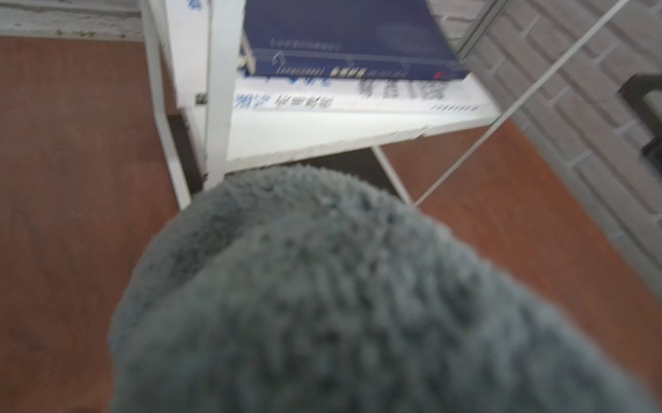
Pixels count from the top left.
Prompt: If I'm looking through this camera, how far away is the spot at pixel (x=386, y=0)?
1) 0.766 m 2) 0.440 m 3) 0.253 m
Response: 3

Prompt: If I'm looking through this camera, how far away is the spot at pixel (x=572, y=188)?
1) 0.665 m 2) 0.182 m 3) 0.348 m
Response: 1

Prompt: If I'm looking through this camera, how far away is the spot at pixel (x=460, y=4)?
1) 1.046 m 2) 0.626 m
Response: 2

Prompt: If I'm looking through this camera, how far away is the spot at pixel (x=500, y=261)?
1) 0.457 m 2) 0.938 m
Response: 1

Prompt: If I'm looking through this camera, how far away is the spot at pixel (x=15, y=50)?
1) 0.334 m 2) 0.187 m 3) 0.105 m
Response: 1

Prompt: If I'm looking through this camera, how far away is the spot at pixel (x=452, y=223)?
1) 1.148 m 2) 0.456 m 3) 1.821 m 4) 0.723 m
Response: 2

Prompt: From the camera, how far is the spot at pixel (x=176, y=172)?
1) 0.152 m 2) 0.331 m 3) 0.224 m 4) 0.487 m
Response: 2

